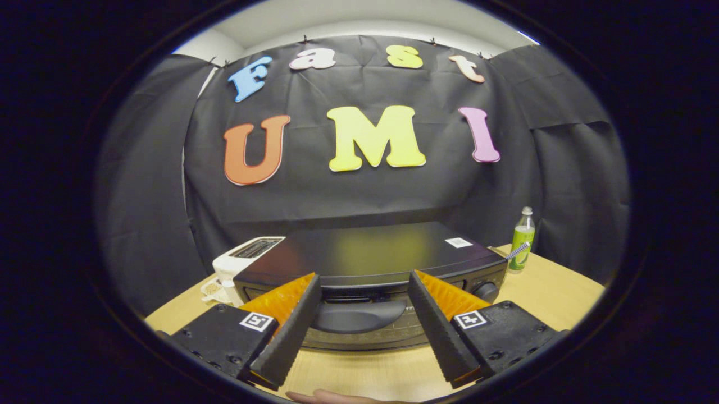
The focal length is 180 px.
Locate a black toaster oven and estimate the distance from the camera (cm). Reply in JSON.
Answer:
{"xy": [371, 256], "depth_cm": 21.9}

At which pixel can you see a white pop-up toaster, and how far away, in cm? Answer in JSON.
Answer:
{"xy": [247, 256], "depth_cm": 28.8}

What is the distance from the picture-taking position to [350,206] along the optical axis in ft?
1.97

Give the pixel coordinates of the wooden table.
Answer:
(554,292)

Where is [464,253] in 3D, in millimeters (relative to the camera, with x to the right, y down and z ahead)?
(120, 62, 192)

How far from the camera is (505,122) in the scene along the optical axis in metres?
0.64

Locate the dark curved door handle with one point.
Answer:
[358,315]

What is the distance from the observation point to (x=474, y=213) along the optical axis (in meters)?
0.64

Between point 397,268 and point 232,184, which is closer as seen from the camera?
point 397,268

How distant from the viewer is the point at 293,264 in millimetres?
198

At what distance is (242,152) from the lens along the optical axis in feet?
1.91

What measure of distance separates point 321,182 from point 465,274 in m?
0.54

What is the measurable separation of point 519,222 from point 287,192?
0.71 metres

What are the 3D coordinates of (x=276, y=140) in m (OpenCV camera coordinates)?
(-0.332, -0.298, 0.595)

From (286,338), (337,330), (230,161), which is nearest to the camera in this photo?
(286,338)

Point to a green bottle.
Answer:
(523, 240)

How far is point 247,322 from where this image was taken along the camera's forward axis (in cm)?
5.7

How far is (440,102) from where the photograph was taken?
649mm

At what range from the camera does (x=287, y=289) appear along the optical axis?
0.367 ft

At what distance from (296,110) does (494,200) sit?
92.7cm

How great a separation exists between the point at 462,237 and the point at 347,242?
17.9cm

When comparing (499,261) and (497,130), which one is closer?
(499,261)
